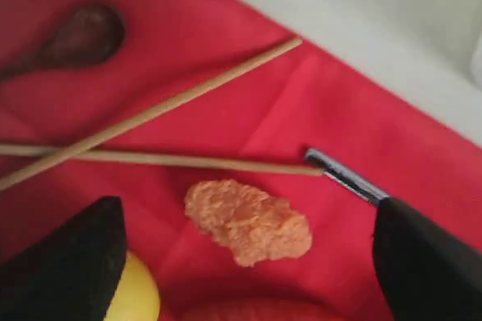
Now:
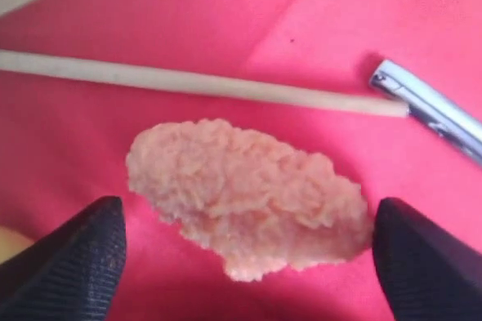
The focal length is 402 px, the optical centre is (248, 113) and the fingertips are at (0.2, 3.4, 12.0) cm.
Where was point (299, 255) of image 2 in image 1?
[272, 249]
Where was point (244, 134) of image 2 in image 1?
[244, 187]
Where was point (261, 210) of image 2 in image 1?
[252, 224]
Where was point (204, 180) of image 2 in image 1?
[224, 209]
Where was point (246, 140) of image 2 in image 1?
[245, 190]
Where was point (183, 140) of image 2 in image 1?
[213, 190]
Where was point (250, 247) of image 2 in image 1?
[247, 244]
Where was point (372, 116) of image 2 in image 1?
[306, 177]
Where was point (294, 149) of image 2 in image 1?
[269, 195]
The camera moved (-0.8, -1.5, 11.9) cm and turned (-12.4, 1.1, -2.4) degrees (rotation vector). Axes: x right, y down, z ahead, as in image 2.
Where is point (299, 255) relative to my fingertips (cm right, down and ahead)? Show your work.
Match in image 1: (272, 249)
Lens distortion: small
Corrected for the turn = (272, 249) rotated by (12.4, -1.1, 2.4) degrees = (260, 158)
Disparity in y = 158 - 255 = -97 px
Pixels from centre = 158 - 113 = 45 px
Depth = (focal length · move down - pixels from centre · move ahead) / disparity = (402 · (-1.5) - 45 · 11.9) / (-97) = (-603 - 535.5) / (-97) = -1138.5 / (-97) = 11.7 cm
Right of the camera = (x - centre x) · depth / focal length = (299 - 248) · 11.7 / 402 = 1.5 cm
Down from the camera = (y - centre y) · depth / focal length = (255 - 113) · 11.7 / 402 = 4.1 cm
From the fingertips = (right, down, depth) - fingertips = (1.5, 4.1, 11.7) - (0.2, 3.4, 12.0) = (1.3, 0.7, -0.3) cm
Between the fingers? yes
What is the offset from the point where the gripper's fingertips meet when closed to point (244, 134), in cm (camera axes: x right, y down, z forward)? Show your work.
Match in image 1: (244, 187)
Lens distortion: small
Corrected for the turn = (244, 187) rotated by (12.4, -1.1, 2.4) degrees = (235, 99)
Disparity in y = 99 - 134 = -35 px
Pixels from centre = 99 - 113 = -14 px
Depth = (focal length · move down - pixels from centre · move ahead) / disparity = (402 · (-1.5) - (-14) · 11.9) / (-35) = (-603 - (-166.6)) / (-35) = -436.4 / (-35) = 12.5 cm
Right of the camera = (x - centre x) · depth / focal length = (244 - 248) · 12.5 / 402 = -0.1 cm
Down from the camera = (y - centre y) · depth / focal length = (134 - 113) · 12.5 / 402 = 0.7 cm
From the fingertips = (right, down, depth) - fingertips = (-0.1, 0.7, 12.5) - (0.2, 3.4, 12.0) = (-0.3, -2.7, 0.5) cm
Between the fingers? no
